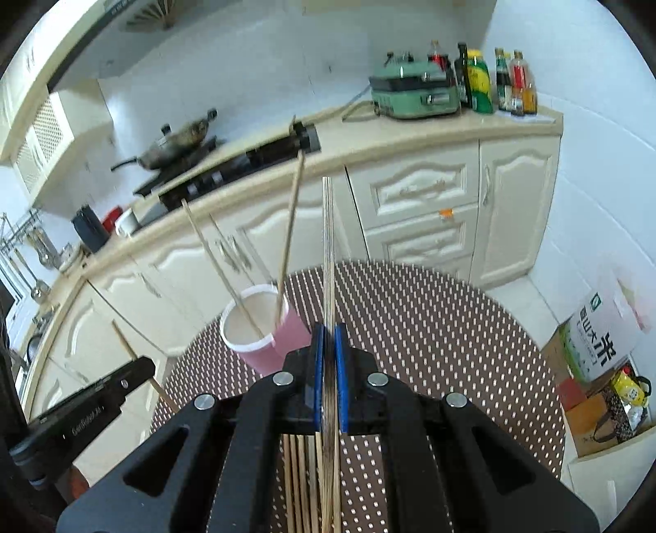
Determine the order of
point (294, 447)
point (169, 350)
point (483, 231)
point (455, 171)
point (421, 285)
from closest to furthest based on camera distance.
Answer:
point (294, 447) < point (421, 285) < point (455, 171) < point (483, 231) < point (169, 350)

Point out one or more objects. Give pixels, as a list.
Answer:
- chopstick (328, 245)

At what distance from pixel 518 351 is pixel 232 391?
368 millimetres

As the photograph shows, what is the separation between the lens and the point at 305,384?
0.264 feet

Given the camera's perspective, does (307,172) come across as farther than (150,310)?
No

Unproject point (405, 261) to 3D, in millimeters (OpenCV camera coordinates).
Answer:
(267, -20, 837)

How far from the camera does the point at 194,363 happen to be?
0.351 meters

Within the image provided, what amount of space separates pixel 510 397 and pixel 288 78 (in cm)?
120.8

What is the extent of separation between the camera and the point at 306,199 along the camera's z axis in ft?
2.150

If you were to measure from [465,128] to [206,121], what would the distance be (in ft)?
2.781

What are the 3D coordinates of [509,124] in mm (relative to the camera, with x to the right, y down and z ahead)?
(554, -436, 525)

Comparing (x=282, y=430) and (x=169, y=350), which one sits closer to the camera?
(x=282, y=430)

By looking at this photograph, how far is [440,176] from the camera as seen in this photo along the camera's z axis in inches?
24.71

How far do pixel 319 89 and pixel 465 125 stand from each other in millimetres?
656

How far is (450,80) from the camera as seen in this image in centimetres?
53.1

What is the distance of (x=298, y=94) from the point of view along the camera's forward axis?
905 millimetres

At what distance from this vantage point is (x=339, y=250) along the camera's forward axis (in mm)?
782

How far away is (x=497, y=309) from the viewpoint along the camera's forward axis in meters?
0.271
